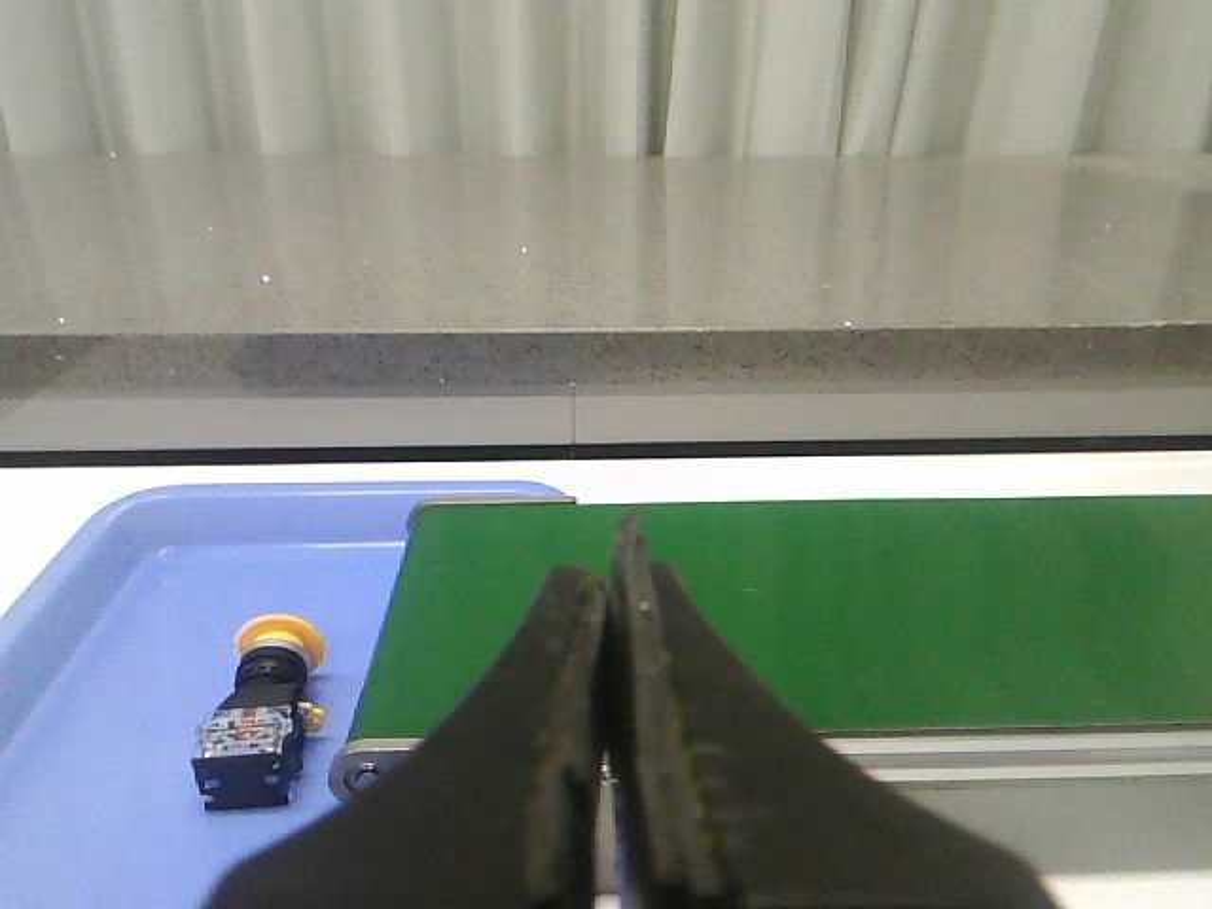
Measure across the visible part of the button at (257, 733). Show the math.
Real size ≈ 8.3 cm
Edges: (226, 809), (305, 620)
Size in pixels = √((305 − 226)² + (809 − 620)²) = 205 px
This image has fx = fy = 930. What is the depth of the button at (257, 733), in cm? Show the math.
Distance = focal length × real size ÷ size in pixels = 930 × 8.3 ÷ 205 = 37.7 cm
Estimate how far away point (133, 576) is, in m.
0.499
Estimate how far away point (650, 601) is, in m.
0.103
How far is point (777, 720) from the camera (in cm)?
7.9
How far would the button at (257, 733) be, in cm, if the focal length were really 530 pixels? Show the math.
Distance = focal length × real size ÷ size in pixels = 530 × 8.3 ÷ 205 = 21.5 cm
